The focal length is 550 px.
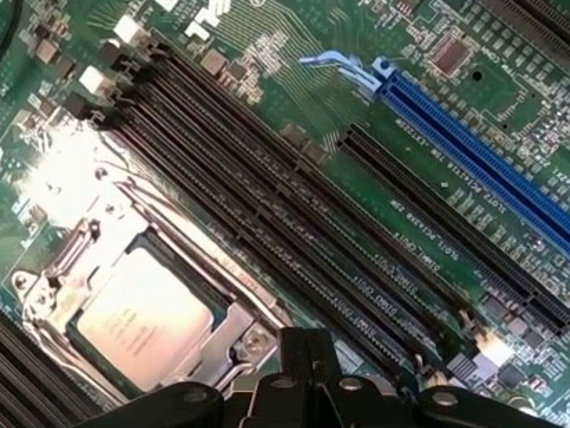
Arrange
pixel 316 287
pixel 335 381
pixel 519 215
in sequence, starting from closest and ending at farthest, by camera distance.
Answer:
pixel 335 381 < pixel 519 215 < pixel 316 287

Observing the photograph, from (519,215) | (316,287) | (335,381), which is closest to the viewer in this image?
(335,381)

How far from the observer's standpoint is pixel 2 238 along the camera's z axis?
0.683 feet

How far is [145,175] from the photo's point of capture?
0.631 feet

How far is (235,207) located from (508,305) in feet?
0.31

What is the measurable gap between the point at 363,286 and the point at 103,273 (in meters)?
0.09

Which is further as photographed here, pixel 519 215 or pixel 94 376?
pixel 94 376

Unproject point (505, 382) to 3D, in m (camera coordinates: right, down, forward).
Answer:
(0.071, 0.055, 0.180)

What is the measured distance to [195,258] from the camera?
190 millimetres

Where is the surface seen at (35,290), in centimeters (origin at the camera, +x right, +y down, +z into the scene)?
(-9.5, 2.9, 20.3)

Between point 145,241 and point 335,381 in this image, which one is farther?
point 145,241

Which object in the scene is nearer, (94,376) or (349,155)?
(349,155)

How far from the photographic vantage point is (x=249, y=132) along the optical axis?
181 millimetres

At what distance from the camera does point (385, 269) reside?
18.1 cm

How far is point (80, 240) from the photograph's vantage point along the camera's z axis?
19.7cm

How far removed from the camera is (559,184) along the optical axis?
170mm

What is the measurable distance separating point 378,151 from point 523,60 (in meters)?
0.05

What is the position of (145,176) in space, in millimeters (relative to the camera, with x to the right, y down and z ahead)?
(-50, -13, 192)

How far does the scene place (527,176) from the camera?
0.561ft

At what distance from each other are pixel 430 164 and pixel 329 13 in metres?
0.06

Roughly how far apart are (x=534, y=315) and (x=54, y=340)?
0.556 feet

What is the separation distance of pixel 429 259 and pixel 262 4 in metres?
0.10

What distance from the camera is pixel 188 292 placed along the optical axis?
18.9cm
